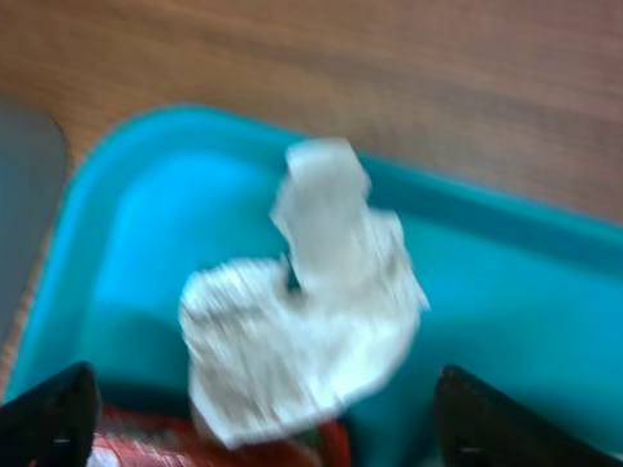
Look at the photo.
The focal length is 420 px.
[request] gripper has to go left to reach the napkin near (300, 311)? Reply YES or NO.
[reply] NO
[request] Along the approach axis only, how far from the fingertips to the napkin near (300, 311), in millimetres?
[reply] 36
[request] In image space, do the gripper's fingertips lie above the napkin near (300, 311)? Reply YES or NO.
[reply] NO
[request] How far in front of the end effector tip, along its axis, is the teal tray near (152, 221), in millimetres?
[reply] 87
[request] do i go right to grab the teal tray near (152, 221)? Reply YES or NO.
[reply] NO
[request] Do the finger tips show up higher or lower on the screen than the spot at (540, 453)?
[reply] higher
